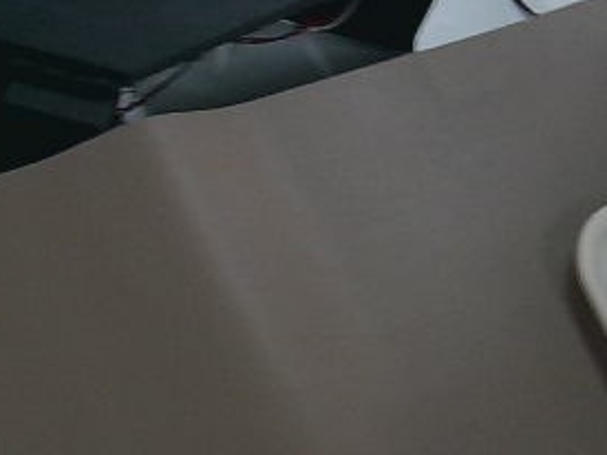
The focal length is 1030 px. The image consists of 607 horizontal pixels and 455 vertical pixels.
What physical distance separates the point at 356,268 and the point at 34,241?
0.144 m

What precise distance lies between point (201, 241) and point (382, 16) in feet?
0.686

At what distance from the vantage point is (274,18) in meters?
0.506

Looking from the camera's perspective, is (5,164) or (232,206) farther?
(5,164)

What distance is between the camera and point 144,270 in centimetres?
45.1

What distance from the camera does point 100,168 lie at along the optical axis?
1.538 feet

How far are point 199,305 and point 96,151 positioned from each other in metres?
0.090

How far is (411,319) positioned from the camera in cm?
45.8

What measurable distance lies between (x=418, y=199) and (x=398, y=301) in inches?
2.11

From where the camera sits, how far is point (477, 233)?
1.585 feet

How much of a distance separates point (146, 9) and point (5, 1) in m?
0.066

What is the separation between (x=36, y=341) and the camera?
42.9cm

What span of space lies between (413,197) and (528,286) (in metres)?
0.066

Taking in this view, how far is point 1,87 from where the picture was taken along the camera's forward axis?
0.477 m

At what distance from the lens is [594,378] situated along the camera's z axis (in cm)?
45.8

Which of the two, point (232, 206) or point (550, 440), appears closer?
point (550, 440)

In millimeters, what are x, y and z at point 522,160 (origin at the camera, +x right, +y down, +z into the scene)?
(106, -33, 505)

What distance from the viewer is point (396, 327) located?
1.494ft

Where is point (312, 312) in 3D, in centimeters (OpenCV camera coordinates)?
(0.4, 3.7, 45.3)

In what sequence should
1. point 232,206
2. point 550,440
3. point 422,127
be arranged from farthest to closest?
point 422,127
point 232,206
point 550,440

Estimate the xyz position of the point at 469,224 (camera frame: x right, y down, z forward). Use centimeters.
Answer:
(7.7, -0.2, 48.4)

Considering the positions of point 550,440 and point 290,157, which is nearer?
point 550,440

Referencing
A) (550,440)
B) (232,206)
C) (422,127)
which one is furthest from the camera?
(422,127)
